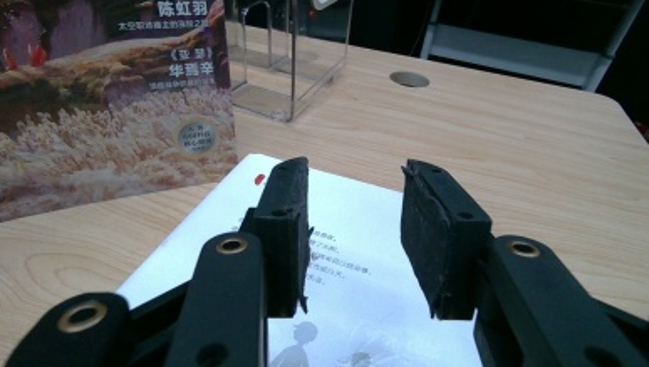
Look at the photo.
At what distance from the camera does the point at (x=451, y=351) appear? 139 mm
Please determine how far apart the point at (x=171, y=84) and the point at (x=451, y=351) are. 207 mm
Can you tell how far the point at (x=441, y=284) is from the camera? 79 mm
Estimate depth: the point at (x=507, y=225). 254 mm
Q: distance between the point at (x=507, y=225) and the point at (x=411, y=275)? 127 mm
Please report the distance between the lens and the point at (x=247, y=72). 421 mm
